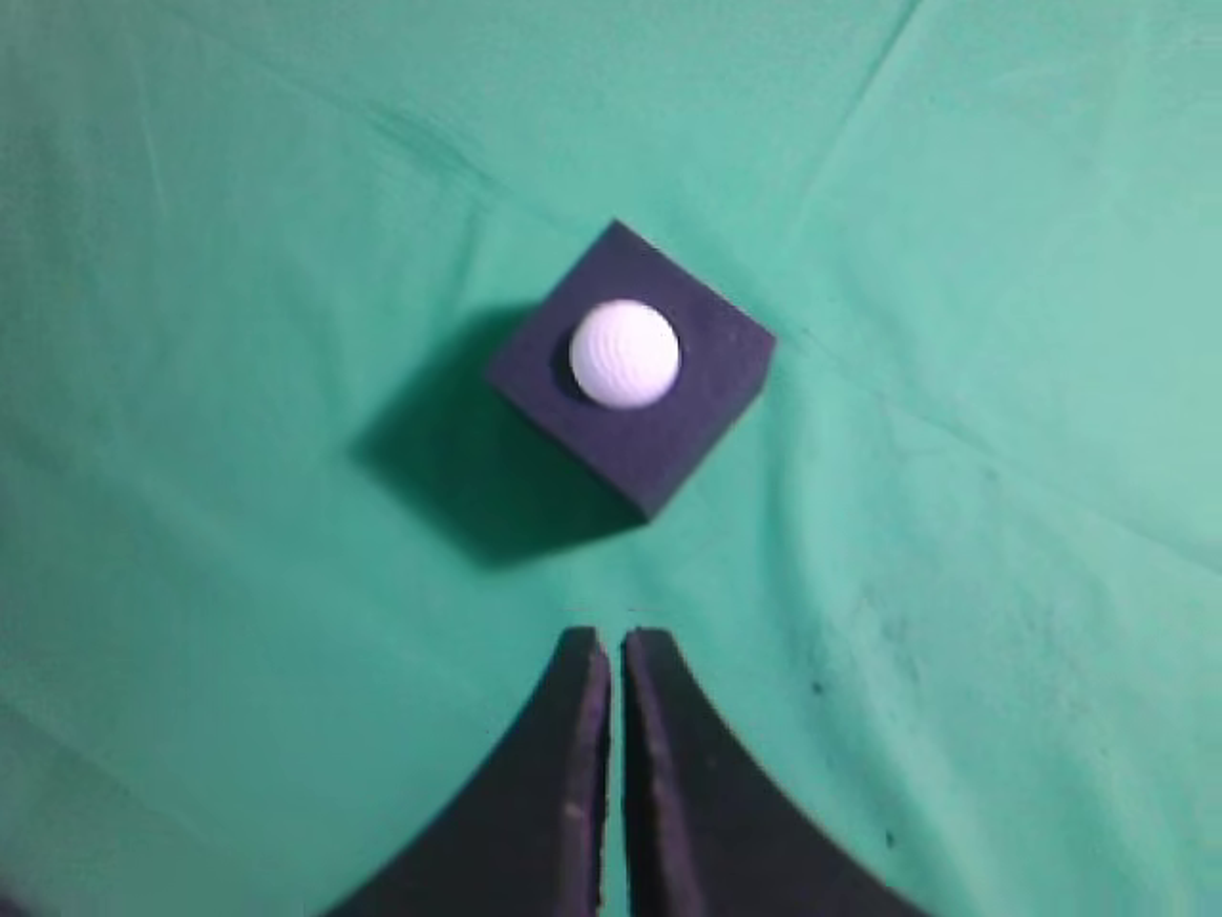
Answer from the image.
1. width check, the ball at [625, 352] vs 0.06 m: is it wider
No
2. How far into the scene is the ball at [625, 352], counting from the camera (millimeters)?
343 mm
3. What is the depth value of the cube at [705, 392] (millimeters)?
352 mm
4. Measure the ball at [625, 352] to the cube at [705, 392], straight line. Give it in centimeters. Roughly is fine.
3 cm
